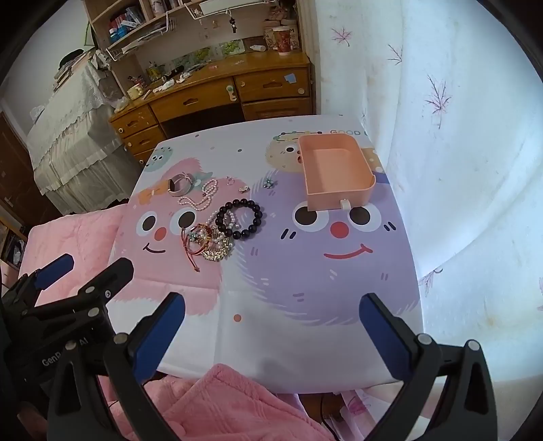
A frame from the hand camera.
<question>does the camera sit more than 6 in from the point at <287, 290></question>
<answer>Yes.</answer>
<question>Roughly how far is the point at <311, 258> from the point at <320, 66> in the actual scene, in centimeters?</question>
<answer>54.8 cm.</answer>
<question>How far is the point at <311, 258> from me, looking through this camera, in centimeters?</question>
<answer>33.6 cm.</answer>
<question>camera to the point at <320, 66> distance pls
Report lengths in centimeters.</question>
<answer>45.2 cm.</answer>
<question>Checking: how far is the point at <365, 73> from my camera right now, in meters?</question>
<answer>0.325 m.</answer>
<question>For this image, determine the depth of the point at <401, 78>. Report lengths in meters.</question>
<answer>0.198 m.</answer>
